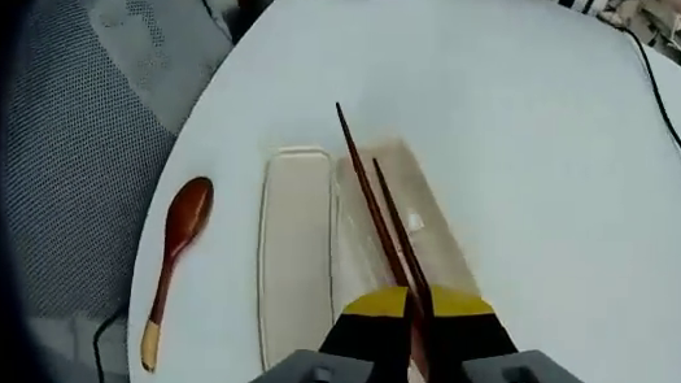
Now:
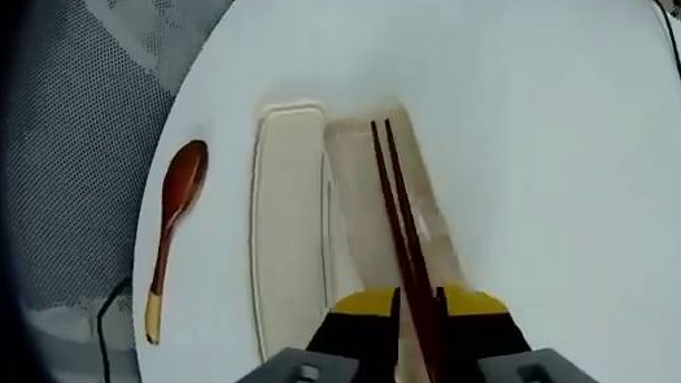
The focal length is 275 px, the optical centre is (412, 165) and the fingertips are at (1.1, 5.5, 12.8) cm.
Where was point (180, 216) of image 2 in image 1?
[184, 248]
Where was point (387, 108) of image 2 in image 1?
[388, 144]
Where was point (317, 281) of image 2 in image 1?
[324, 305]
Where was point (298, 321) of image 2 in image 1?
[305, 343]
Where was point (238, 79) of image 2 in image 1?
[241, 122]
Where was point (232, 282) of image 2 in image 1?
[238, 311]
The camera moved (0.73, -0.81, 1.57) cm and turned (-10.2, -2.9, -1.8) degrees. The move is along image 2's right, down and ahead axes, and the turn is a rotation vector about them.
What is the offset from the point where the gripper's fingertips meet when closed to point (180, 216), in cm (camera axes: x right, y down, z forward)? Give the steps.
In image 1: (184, 248)
Lens distortion: too large to triangulate
Estimated depth ≈ 14.9 cm
Right of the camera ≈ -17.5 cm
Down from the camera ≈ 3.9 cm
From the fingertips = (right, down, depth) - fingertips = (-17.5, 3.9, 14.9) - (1.1, 5.5, 12.8) = (-18.6, -1.6, 2.1) cm
Between the fingers? no
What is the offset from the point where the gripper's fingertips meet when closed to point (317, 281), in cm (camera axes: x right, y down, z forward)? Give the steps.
In image 1: (324, 305)
Lens distortion: too large to triangulate
Estimated depth ≈ 14.6 cm
Right of the camera ≈ -5.6 cm
Down from the camera ≈ 6.9 cm
From the fingertips = (right, down, depth) - fingertips = (-5.6, 6.9, 14.6) - (1.1, 5.5, 12.8) = (-6.7, 1.4, 1.8) cm
Between the fingers? no
